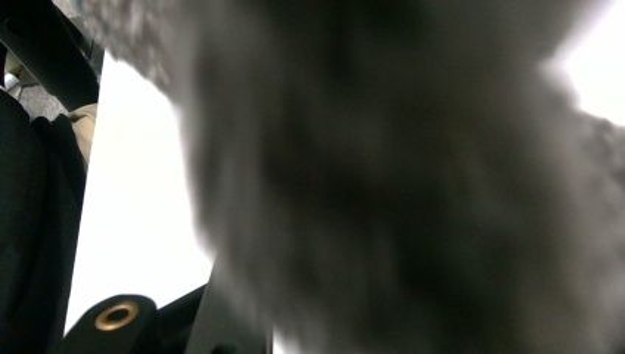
(1) What's the camera depth reading for the surface at (143,87) (m)?
Solution: approximately 0.160 m
(2) Is the surface at (52,180) or is the surface at (118,219) the farther one from the camera?
Solution: the surface at (52,180)
(3) what depth is the surface at (27,102) at
In m, please.
Solution: approximately 1.074 m
